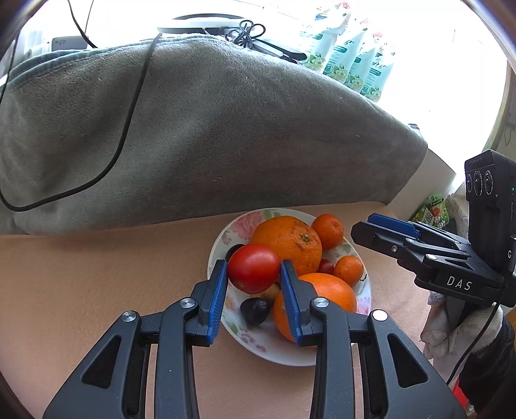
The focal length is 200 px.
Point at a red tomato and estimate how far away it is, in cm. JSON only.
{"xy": [254, 267], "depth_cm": 10.8}
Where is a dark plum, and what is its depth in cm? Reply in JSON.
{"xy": [255, 310], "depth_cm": 14.6}
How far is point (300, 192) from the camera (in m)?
0.258
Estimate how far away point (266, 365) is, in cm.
13.8
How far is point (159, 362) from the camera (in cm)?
4.4
